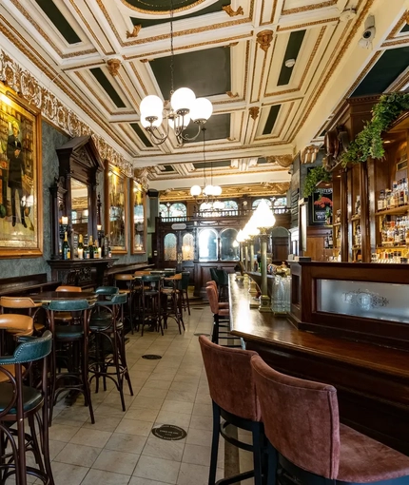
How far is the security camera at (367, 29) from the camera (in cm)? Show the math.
Edges: (373, 15), (363, 47)
True size ≈ 38.8 cm
Apparent size = √((373 - 363)² + (47 - 15)²) = 34 px
Focal length ≈ 300 px
Distance from the camera = focal length · true size / apparent size = 300 · 38.8 / 34 = 342.4 cm
